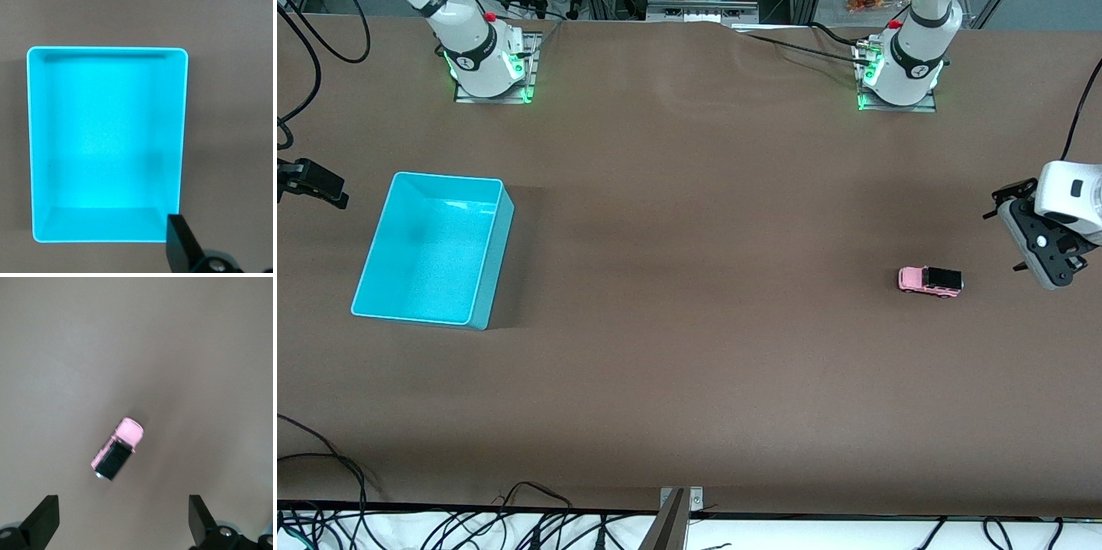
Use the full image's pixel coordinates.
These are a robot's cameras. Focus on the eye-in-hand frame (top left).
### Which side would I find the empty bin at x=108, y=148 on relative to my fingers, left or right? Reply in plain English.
Going by the photo, right.

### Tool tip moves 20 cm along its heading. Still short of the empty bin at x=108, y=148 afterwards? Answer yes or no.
yes

